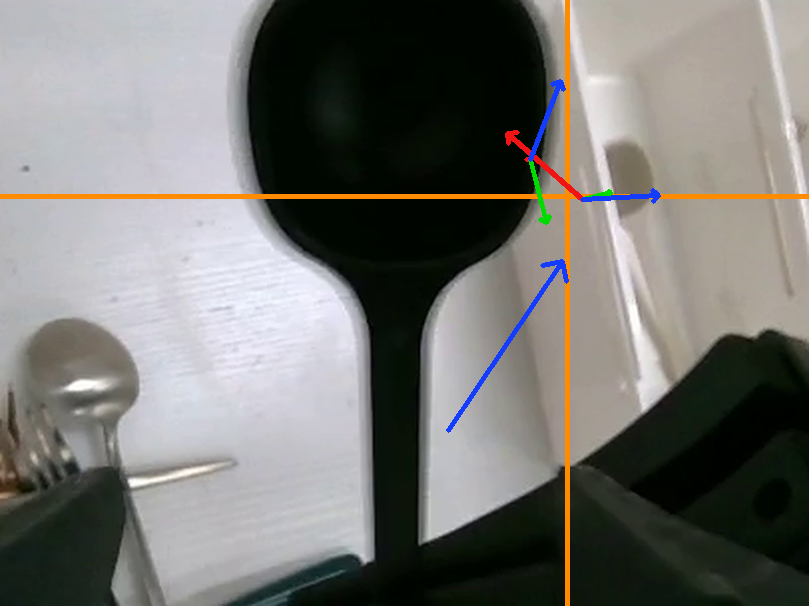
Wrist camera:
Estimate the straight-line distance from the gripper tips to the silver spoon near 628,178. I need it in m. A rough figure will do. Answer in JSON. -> {"result_m": 0.41}
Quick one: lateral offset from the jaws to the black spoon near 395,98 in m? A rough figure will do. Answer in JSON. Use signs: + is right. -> {"right_m": 0.01}
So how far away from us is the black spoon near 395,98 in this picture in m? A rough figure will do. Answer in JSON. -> {"result_m": 0.12}
